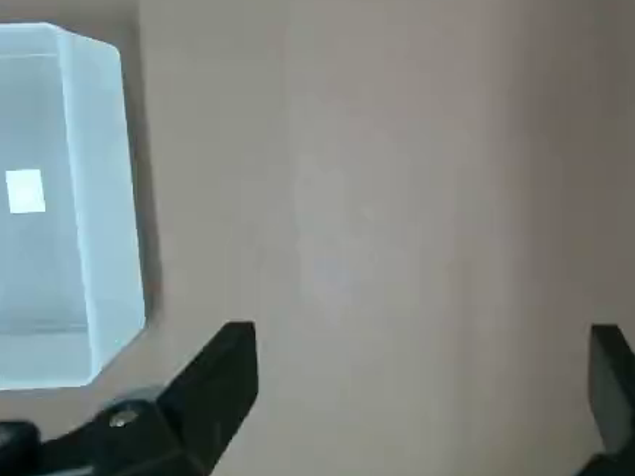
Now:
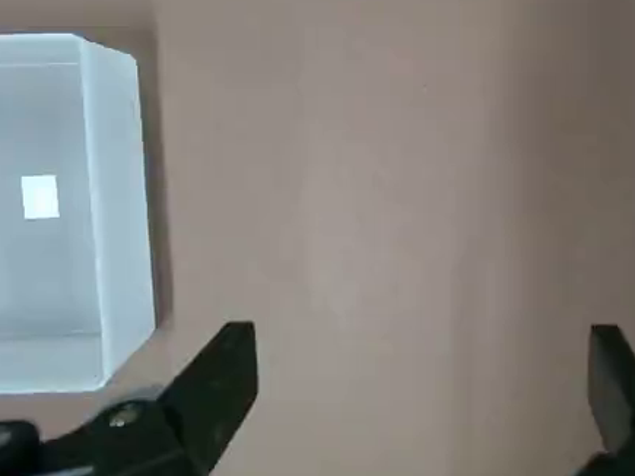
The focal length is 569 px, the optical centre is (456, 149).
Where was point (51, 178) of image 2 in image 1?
[36, 172]
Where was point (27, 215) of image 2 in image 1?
[12, 209]
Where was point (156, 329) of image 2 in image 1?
[147, 325]
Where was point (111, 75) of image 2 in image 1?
[91, 65]
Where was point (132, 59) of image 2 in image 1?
[113, 48]
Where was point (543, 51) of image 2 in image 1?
[535, 35]
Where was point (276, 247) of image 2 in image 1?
[266, 239]
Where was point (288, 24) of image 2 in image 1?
[273, 10]
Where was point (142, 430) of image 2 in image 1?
on the gripper
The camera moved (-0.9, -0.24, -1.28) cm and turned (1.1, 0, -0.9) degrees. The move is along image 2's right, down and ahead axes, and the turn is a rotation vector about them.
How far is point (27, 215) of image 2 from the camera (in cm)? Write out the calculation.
Same point in image 1: (12, 209)
Lens distortion: too large to triangulate
Depth by eye ≈ 59.6 cm
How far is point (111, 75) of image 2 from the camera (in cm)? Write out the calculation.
Same point in image 1: (91, 65)
Lens distortion: small
With the camera's turn undone = (91, 65) rotated by (-1.1, 0, 0.9) degrees = (93, 70)
Parallax in x = 93 - 111 = -18 px
Pixels from centre = 93 - 456 = -363 px
Depth = (focal length × move right - pixels from centre × move ahead) / parallax = (569 × (-0.9) - (-363) × (-1.28)) / (-18) = (-512.1 - 464.64) / (-18) = -976.74 / (-18) = 54.3 cm
